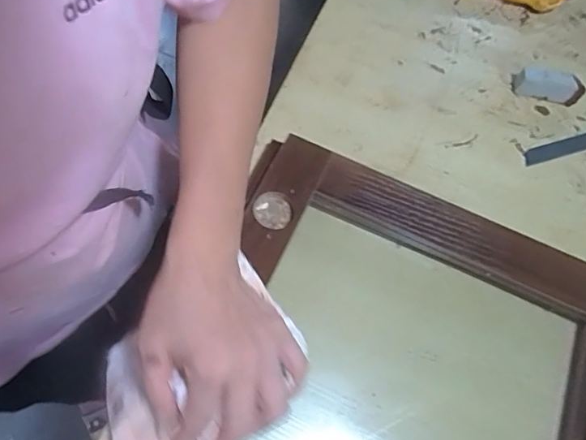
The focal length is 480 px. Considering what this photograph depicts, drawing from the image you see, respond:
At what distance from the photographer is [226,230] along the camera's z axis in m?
0.33

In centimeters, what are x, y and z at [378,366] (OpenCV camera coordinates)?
(6.8, 12.0, 40.7)

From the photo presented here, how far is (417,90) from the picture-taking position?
1.745 feet

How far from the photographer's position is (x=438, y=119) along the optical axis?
1.716 feet

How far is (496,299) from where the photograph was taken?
0.44 meters

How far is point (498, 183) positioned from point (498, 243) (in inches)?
3.61

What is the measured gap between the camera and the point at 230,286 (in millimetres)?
320

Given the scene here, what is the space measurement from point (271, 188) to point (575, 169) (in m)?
0.31

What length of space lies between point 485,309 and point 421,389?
0.300ft

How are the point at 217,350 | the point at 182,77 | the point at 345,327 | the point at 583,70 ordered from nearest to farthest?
the point at 217,350, the point at 182,77, the point at 345,327, the point at 583,70

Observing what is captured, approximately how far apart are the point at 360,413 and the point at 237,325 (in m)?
0.15

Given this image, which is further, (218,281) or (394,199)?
(394,199)

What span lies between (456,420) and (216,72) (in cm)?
32.2

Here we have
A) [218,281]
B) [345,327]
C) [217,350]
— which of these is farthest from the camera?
[345,327]

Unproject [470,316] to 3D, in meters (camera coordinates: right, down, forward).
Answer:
(0.149, 0.082, 0.433)

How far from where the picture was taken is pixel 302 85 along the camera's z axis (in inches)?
20.30

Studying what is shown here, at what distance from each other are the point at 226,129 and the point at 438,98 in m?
0.29

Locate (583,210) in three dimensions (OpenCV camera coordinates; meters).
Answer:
(0.276, -0.009, 0.500)

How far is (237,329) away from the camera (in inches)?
11.77

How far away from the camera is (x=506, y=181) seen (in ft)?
1.67

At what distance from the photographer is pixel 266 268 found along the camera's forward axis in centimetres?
39.3

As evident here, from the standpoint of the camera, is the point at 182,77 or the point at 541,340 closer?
the point at 182,77

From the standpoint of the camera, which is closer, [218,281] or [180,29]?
[218,281]
